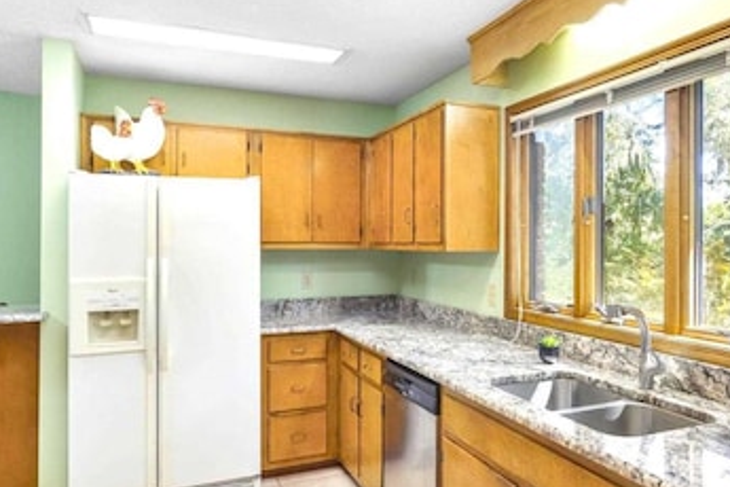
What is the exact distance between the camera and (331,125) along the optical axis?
14.9ft

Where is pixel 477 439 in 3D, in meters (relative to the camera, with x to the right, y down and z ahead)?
(0.41, 0.70, 2.06)

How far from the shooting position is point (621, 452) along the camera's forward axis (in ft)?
4.51

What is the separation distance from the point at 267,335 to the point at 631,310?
2351 mm

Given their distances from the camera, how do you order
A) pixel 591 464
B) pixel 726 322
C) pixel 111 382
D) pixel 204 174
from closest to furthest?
pixel 591 464
pixel 726 322
pixel 111 382
pixel 204 174

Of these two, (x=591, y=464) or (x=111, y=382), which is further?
(x=111, y=382)

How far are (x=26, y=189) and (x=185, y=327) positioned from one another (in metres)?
2.04

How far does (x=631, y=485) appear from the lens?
52.6 inches

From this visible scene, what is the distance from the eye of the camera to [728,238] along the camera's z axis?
1898mm

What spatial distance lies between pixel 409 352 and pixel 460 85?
1698 mm

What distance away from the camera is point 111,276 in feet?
10.8

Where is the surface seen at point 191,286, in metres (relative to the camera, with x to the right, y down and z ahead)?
(-0.93, 0.24, 3.42)

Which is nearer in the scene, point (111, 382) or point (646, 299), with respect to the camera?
point (646, 299)

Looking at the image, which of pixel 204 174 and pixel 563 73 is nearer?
pixel 563 73

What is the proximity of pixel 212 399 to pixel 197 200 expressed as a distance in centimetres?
112

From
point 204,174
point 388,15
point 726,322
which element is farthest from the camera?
point 204,174

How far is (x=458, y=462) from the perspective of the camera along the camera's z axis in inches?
86.8

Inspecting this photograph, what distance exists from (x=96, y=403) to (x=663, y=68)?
314 centimetres

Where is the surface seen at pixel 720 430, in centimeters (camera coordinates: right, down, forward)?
(100, 53, 152)

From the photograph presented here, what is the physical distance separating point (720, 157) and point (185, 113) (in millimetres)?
3433

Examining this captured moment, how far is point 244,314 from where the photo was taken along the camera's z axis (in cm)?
352

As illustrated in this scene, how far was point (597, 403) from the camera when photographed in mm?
2126

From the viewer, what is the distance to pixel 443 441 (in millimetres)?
2332
